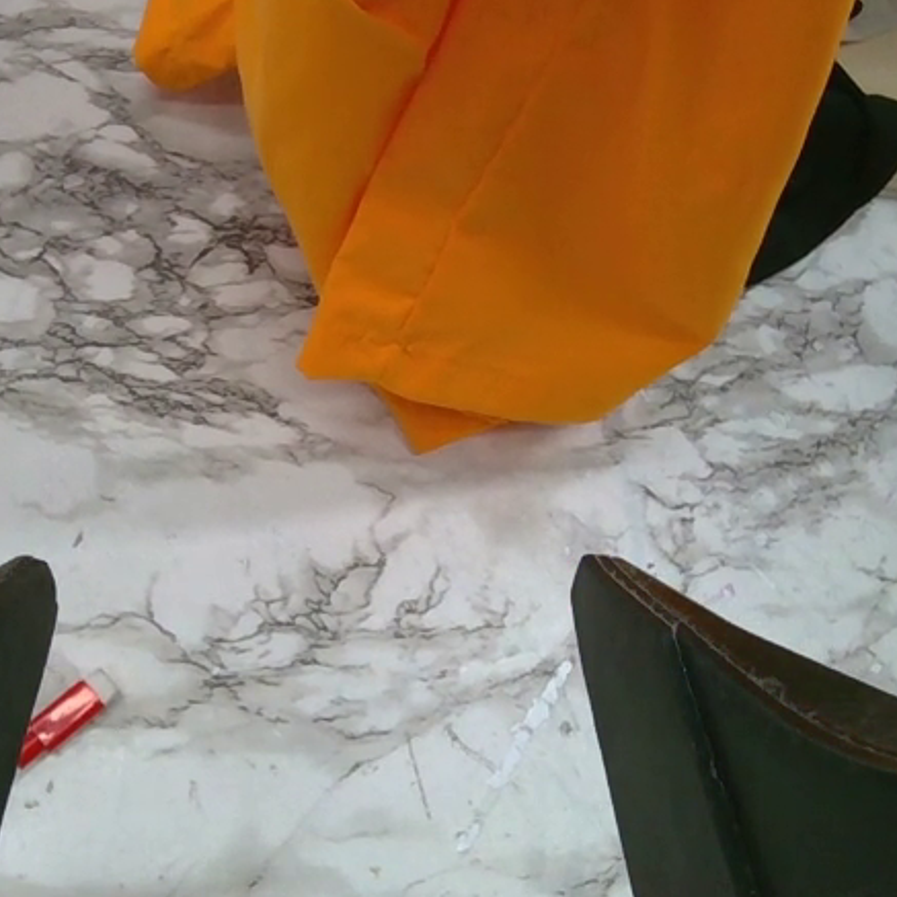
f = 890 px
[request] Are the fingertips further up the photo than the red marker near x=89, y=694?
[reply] yes
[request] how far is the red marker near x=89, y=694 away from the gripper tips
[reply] around 19.2 centimeters
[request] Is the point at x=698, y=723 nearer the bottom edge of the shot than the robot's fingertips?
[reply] yes
